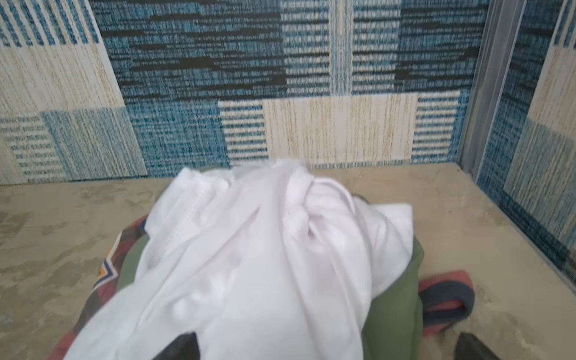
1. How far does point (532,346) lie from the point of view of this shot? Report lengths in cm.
20.3
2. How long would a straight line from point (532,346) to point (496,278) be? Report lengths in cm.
6.7
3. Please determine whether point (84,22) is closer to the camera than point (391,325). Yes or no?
No.
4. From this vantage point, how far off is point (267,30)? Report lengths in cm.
42.8
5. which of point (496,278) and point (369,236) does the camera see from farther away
point (496,278)
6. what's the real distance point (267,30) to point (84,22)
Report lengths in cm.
24.7
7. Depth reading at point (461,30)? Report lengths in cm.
40.3
